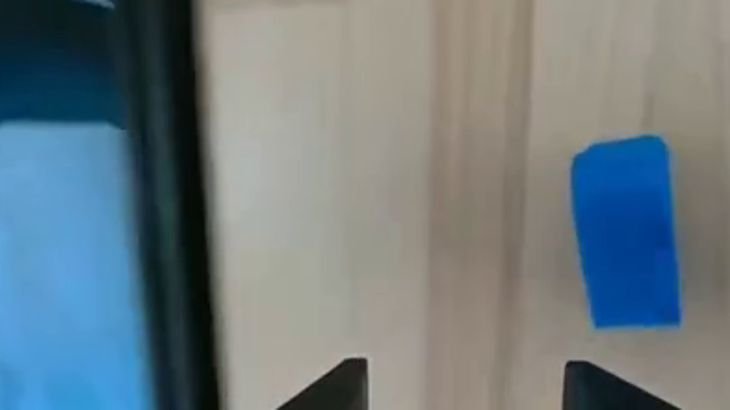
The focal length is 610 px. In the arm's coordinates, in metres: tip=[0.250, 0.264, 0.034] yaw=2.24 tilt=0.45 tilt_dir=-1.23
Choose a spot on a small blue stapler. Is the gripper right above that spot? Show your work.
Small blue stapler: at (626, 230)
Spot straight below the gripper: (534, 321)
Gap right in the image ≈ 0.022 m
Gap up in the image ≈ 0.026 m
Image right, in the arm's axes = (cos(yaw), sin(yaw)) = (cos(2.24), sin(2.24)) = (-0.620, 0.784)
Image up, in the arm's axes = (-sin(yaw), cos(yaw)) = (-0.784, -0.620)
Move = gap right · image right + gap up · image up = 0.022 · (-0.620, 0.784) + 0.026 · (-0.784, -0.620) = (-0.034, 0.001) m
Goal = tip + move = (0.250, 0.264) + (-0.034, 0.001) = (0.216, 0.265) m
Distance to move = √((-0.034)² + 0.001²) = 0.034 m
Lined up (within 0.02 m)? 0.034 ≥ 0.02, so no
